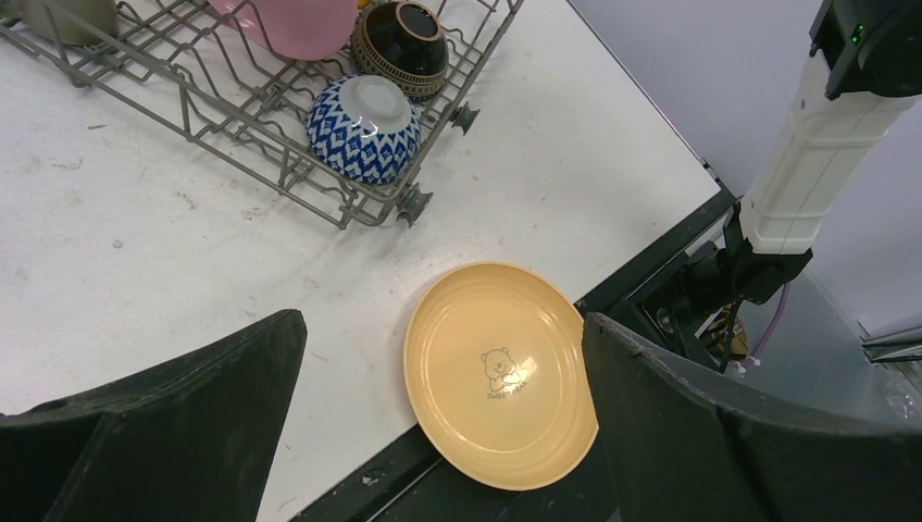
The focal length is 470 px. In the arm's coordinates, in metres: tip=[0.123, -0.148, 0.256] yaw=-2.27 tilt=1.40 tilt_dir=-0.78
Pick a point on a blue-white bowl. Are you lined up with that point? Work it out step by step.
Blue-white bowl: pixel (363, 119)
Spot straight below the gripper: (313, 432)
Offset right in the picture ~ -0.007 m (measured in the arm's xy plane; from this camera angle, the point appears right of the landing spot)
Offset up in the picture ~ 0.260 m
Picture right, in the arm's axes = (cos(yaw), sin(yaw)) = (cos(-2.27), sin(-2.27)) = (-0.644, -0.765)
Picture up, in the arm's axes = (-sin(yaw), cos(yaw)) = (0.765, -0.644)
Move = offset right * picture right + offset up * picture up = -0.007 * (-0.644, -0.765) + 0.260 * (0.765, -0.644) = (0.203, -0.162) m
New position = tip + move = (0.123, -0.148) + (0.203, -0.162) = (0.326, -0.310) m
Length of the move = sqrt(0.203**2 + (-0.162)**2) = 0.260 m
Lined up (within 0.02 m)? 0.260 >= 0.02, so no
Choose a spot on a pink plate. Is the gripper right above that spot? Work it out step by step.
Pink plate: pixel (309, 26)
Spot straight below the gripper: (313, 432)
Offset right in the picture ~ -0.070 m
Offset up in the picture ~ 0.349 m
Picture right, in the arm's axes = (cos(yaw), sin(yaw)) = (cos(-2.27), sin(-2.27)) = (-0.644, -0.765)
Picture up, in the arm's axes = (-sin(yaw), cos(yaw)) = (0.765, -0.644)
Move = offset right * picture right + offset up * picture up = -0.070 * (-0.644, -0.765) + 0.349 * (0.765, -0.644) = (0.312, -0.171) m
New position = tip + move = (0.123, -0.148) + (0.312, -0.171) = (0.435, -0.319) m
Length of the move = sqrt(0.312**2 + (-0.171)**2) = 0.356 m
Lined up (within 0.02 m)? 0.356 >= 0.02, so no
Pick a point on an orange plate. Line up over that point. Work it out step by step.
Orange plate: pixel (494, 370)
Spot straight below the gripper: (313, 432)
Offset right in the picture ~ 0.151 m
Offset up in the picture ~ 0.066 m
Picture right, in the arm's axes = (cos(yaw), sin(yaw)) = (cos(-2.27), sin(-2.27)) = (-0.644, -0.765)
Picture up, in the arm's axes = (-sin(yaw), cos(yaw)) = (0.765, -0.644)
Move = offset right * picture right + offset up * picture up = 0.151 * (-0.644, -0.765) + 0.066 * (0.765, -0.644) = (-0.047, -0.158) m
New position = tip + move = (0.123, -0.148) + (-0.047, -0.158) = (0.076, -0.306) m
Length of the move = sqrt((-0.047)**2 + (-0.158)**2) = 0.165 m
Lined up before the move (within 0.02 m)? 0.165 >= 0.02, so no
